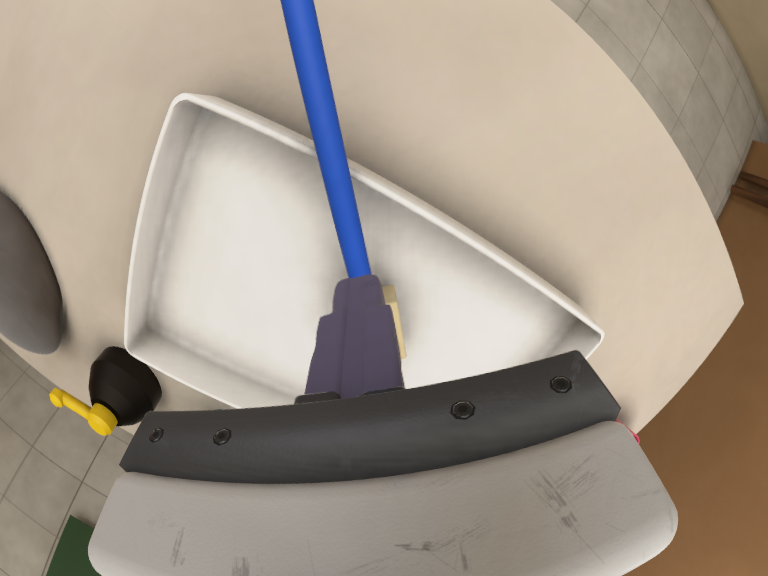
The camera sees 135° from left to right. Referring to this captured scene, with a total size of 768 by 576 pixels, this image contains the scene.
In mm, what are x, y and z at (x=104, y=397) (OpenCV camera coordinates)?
(-311, 122, 254)

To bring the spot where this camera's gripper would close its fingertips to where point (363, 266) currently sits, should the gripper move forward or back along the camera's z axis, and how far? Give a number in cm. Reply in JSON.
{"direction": "forward", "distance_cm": 5.6}

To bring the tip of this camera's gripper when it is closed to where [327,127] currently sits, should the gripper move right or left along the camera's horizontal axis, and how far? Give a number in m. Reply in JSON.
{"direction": "left", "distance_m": 0.018}

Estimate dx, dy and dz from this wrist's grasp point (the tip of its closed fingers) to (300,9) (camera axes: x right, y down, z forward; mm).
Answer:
(-28, -134, -43)

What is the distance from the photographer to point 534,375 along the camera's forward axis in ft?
0.198

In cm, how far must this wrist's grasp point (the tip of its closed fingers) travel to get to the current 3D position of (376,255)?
11.0

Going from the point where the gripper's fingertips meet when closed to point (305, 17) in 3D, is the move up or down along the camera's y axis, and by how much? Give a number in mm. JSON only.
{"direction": "up", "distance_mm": 131}

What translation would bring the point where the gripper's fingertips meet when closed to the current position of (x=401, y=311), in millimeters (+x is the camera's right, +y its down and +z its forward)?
(26, 17, 131)

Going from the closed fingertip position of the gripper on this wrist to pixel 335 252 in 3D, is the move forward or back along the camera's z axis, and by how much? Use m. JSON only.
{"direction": "forward", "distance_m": 0.103}

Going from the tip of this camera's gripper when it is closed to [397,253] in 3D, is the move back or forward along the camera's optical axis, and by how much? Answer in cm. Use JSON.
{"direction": "forward", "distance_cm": 10.6}

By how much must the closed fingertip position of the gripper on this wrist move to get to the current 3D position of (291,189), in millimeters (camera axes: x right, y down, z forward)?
(-58, -77, 77)

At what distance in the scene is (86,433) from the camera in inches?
37.29

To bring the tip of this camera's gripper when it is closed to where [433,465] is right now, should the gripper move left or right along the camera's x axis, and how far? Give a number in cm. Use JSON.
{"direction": "right", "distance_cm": 1.9}

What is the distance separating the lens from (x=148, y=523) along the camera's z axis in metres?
0.038

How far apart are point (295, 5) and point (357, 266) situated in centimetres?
15.6

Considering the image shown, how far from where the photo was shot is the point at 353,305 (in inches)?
4.92

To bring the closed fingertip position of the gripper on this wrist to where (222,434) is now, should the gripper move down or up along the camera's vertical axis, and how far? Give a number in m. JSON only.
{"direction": "down", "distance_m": 0.028}

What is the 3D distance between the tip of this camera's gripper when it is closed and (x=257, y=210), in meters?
0.136
